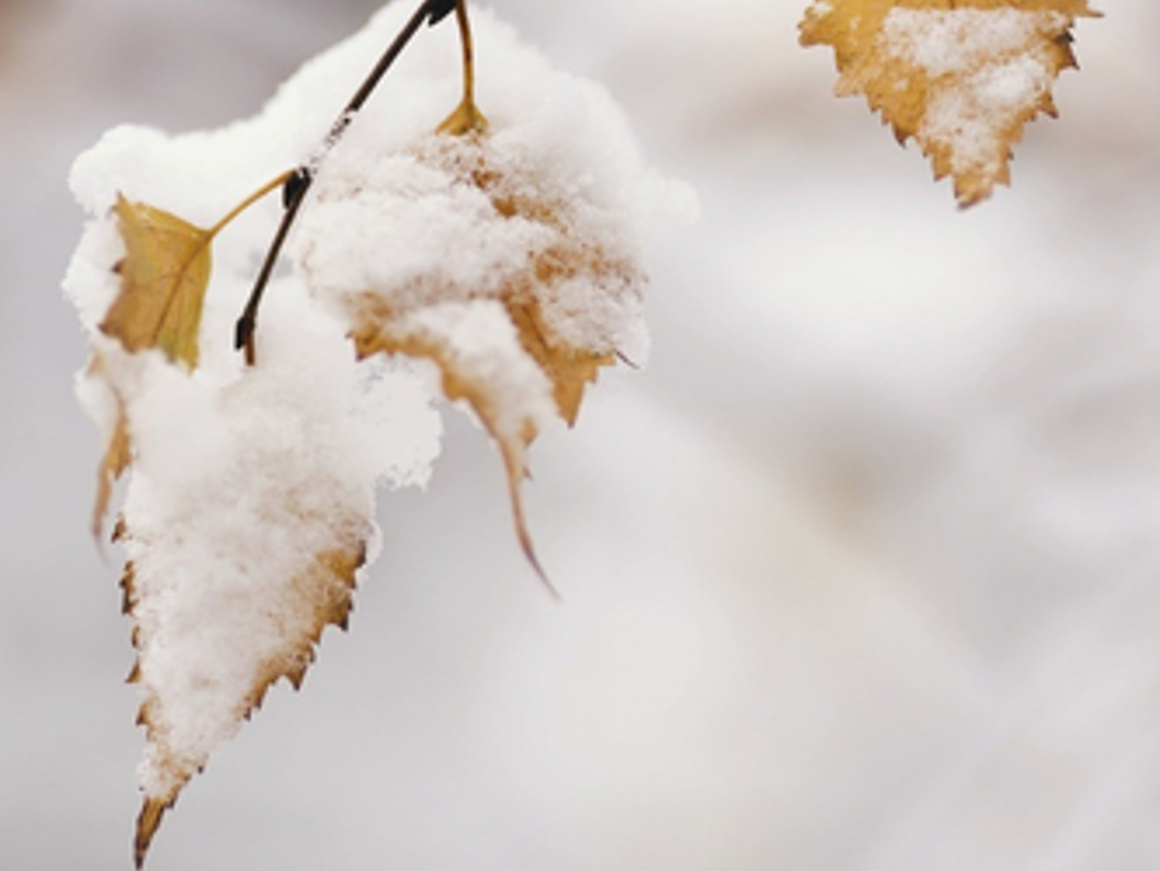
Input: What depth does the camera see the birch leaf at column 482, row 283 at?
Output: 14.6 cm
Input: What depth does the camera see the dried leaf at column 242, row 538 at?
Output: 14.6 cm
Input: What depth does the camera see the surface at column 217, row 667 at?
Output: 14.2 cm
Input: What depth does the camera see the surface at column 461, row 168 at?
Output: 15.7 cm
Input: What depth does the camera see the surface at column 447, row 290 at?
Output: 14.4 cm
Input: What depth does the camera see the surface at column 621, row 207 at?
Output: 16.0 cm
